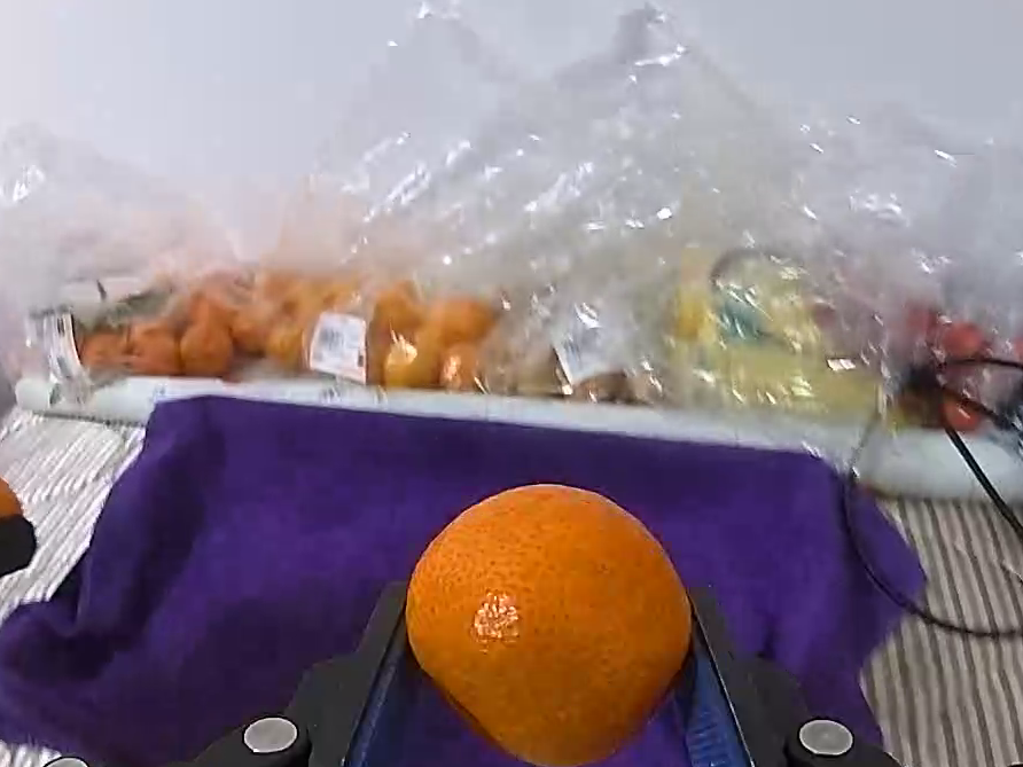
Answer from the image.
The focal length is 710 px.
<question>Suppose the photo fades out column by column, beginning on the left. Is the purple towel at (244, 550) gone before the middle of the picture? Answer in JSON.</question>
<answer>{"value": "yes"}</answer>
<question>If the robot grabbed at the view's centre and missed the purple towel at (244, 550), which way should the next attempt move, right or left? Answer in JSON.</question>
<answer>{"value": "left"}</answer>
